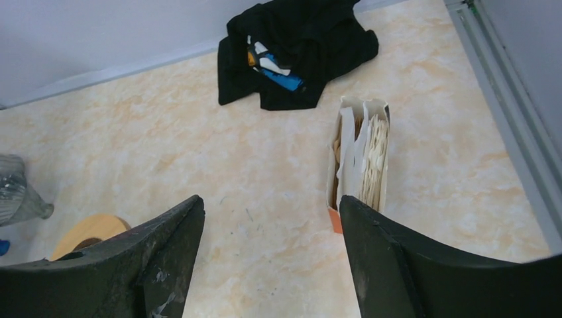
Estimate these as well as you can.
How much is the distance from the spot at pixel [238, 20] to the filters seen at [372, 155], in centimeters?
Roughly 30.5cm.
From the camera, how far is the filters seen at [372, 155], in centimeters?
Around 31.4cm.
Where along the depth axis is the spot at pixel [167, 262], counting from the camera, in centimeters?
I'd say 9.8cm.
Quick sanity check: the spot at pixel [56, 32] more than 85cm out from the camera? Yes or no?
No.
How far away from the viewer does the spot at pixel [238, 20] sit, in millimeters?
450mm.
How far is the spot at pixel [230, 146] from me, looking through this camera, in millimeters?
Its depth is about 513mm.
